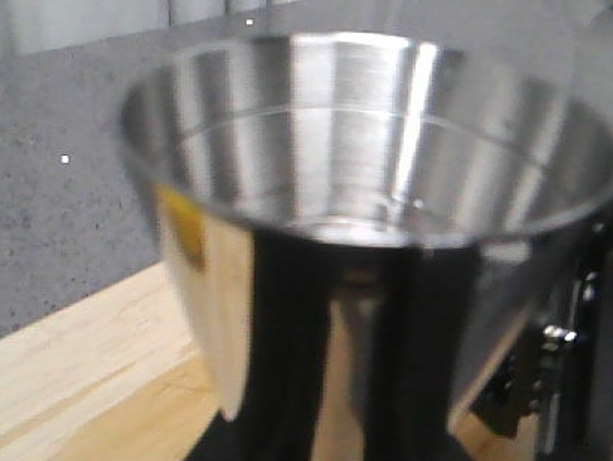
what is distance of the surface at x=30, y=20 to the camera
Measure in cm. I'd say 62.0 centimetres.
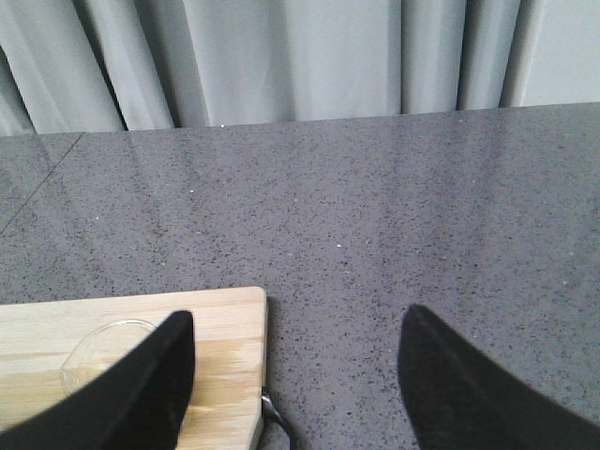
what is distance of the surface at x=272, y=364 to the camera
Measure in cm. I'd say 31.1 centimetres.
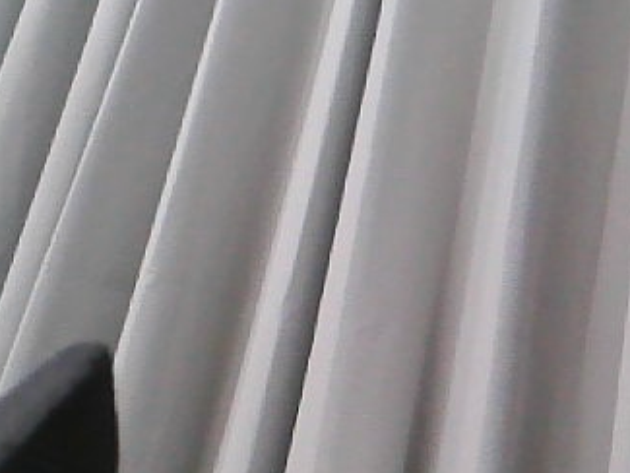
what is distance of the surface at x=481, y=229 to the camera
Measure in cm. I'd say 70.3 centimetres.
